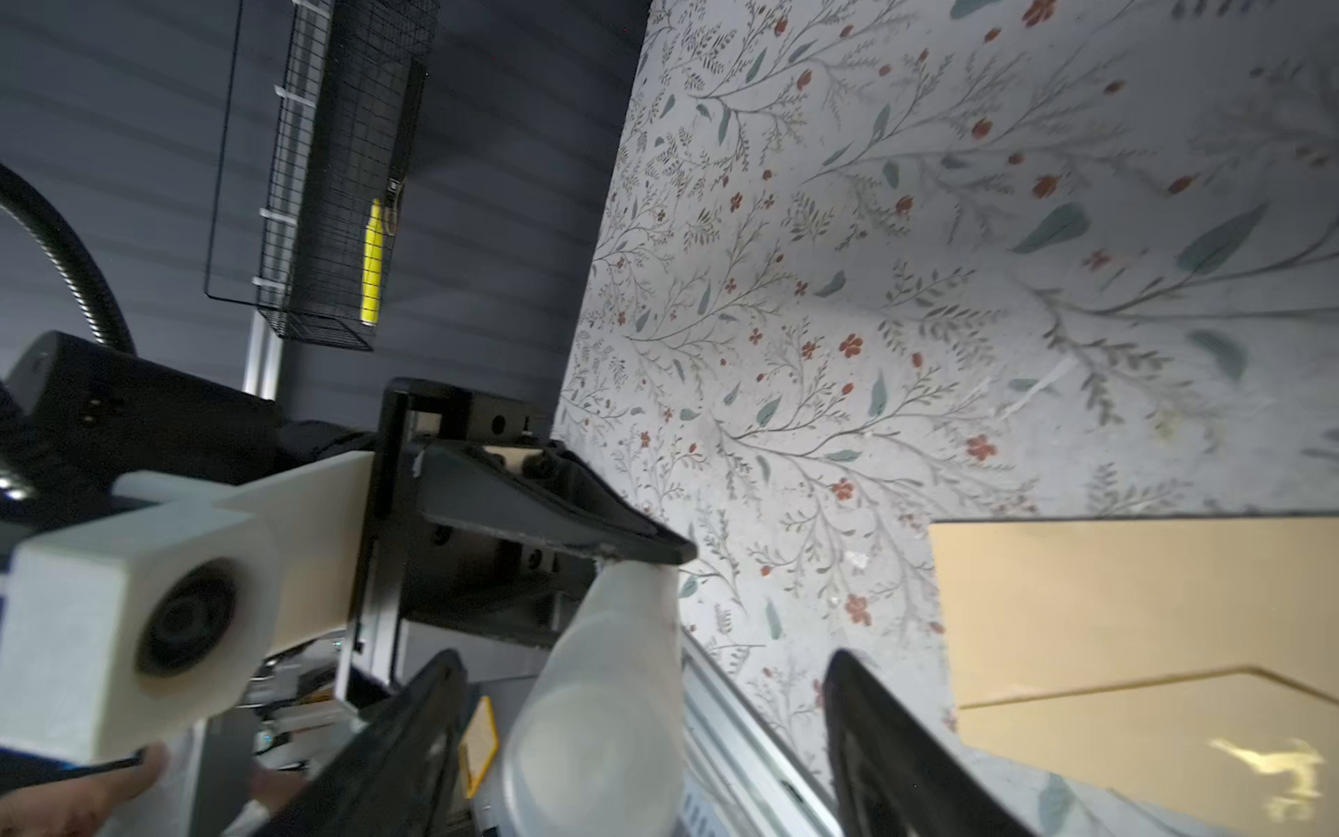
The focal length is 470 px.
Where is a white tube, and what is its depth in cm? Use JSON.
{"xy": [593, 759], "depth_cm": 6.7}
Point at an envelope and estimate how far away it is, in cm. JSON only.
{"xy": [1146, 655], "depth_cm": 20.3}
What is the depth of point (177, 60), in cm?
48.5
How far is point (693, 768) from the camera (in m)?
0.409
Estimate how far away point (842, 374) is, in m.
0.342
